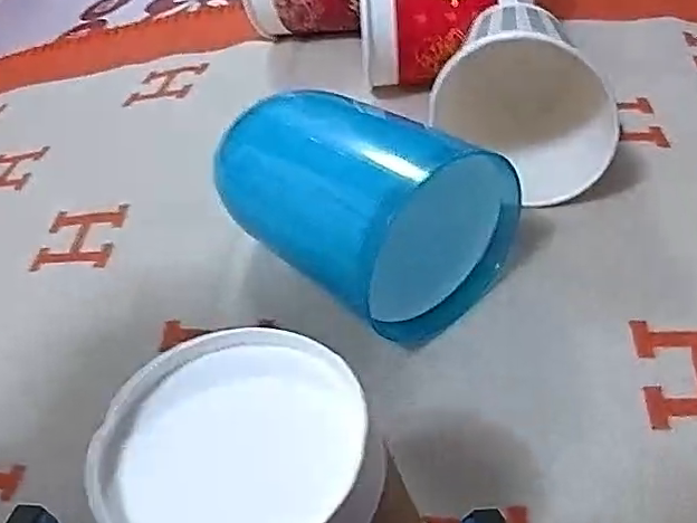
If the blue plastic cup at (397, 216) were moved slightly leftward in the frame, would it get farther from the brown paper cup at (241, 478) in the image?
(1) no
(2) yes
1
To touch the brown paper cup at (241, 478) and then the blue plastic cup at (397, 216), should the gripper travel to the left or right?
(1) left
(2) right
2
